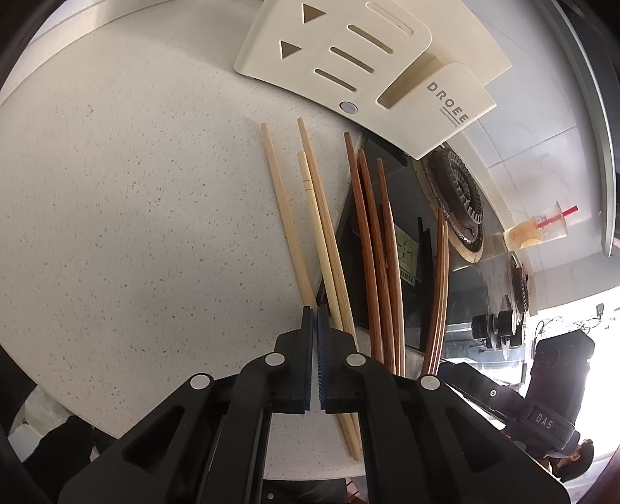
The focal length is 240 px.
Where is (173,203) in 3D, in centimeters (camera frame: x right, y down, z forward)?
(-7.2, -2.7, 10.5)

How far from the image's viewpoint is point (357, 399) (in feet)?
0.22

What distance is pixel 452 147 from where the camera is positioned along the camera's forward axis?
408mm

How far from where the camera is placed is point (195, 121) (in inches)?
4.74

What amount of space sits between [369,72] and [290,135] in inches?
3.19

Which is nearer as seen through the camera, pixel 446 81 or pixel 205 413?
pixel 205 413

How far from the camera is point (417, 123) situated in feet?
0.59

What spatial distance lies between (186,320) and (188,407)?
4.9 cm

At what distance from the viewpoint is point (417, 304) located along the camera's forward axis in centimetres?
17.9

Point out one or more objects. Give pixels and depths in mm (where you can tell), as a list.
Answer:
- plastic drink cup (538,229)
- speckled white counter (135,213): 92 mm

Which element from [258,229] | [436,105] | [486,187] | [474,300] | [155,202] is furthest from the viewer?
[486,187]

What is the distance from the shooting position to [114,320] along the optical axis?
76 mm

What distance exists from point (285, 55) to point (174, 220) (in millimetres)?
142

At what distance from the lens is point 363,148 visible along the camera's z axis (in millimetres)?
194

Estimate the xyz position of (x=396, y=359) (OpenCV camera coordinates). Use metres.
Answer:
(0.055, 0.069, 0.141)

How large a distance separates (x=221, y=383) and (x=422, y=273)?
177 mm

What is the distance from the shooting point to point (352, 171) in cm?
17.4

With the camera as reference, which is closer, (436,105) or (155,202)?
(155,202)
